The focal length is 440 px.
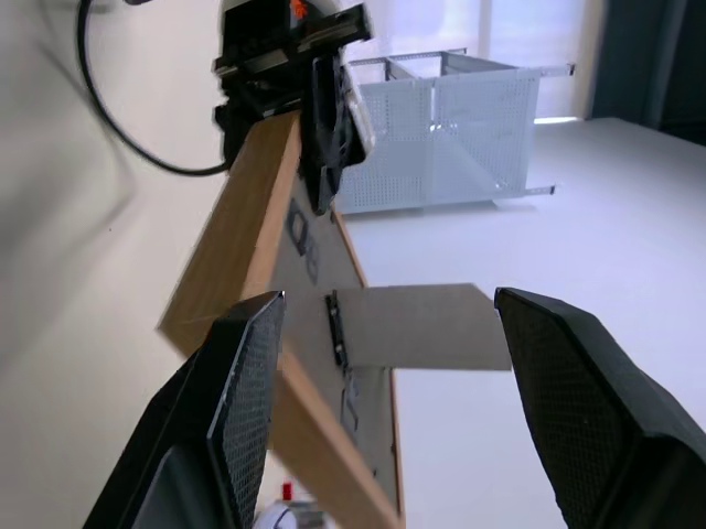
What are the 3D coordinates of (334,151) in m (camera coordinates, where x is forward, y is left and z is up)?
(0.196, 0.006, 0.051)

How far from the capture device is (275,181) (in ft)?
0.483

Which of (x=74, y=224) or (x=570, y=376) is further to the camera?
(x=74, y=224)

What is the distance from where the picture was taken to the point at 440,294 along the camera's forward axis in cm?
17.4

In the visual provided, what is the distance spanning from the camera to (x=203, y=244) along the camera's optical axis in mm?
132

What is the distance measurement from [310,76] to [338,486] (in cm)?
16.4

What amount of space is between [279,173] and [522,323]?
97mm

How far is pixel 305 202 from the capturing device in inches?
7.02

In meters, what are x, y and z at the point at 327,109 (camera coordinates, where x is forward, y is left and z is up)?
(0.193, 0.010, 0.069)

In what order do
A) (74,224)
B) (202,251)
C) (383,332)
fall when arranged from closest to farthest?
(202,251) < (383,332) < (74,224)

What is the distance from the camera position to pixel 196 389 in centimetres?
6.5

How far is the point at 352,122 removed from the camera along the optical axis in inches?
10.05

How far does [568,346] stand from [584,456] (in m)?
0.017

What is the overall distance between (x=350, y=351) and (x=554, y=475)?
0.109 metres

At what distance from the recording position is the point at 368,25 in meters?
0.182

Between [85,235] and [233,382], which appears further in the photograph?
[85,235]

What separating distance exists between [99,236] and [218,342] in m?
0.249

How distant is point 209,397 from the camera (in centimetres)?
6.3

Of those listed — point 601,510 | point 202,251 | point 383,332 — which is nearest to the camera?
point 601,510

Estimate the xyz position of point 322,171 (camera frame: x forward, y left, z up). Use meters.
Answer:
(0.185, 0.011, 0.040)

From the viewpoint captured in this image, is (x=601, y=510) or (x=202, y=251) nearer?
(x=601, y=510)

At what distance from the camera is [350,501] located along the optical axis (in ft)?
0.522
